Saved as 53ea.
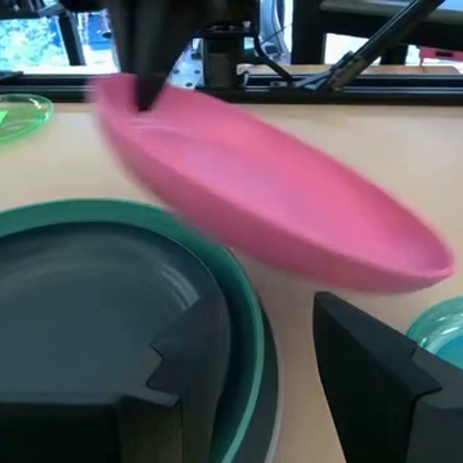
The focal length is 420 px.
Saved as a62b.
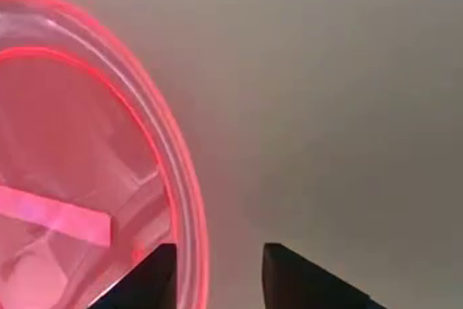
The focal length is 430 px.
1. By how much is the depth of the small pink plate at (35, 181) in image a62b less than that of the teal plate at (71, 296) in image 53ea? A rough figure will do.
10 centimetres
